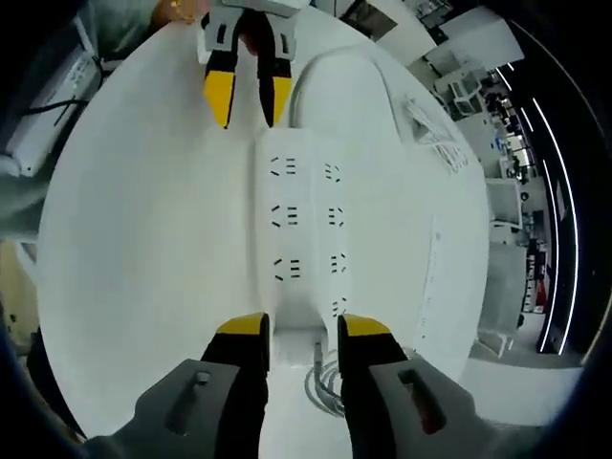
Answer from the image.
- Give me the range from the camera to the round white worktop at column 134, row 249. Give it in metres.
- Close to 0.133 m.
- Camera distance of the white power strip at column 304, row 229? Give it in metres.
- Depth: 0.173 m.
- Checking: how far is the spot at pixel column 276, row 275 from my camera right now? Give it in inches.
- That's 6.5 in.
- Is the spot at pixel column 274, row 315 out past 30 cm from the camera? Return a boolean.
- false
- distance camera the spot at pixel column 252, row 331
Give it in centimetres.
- I'd estimate 8.4 cm.
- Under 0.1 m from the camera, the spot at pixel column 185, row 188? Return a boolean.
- false
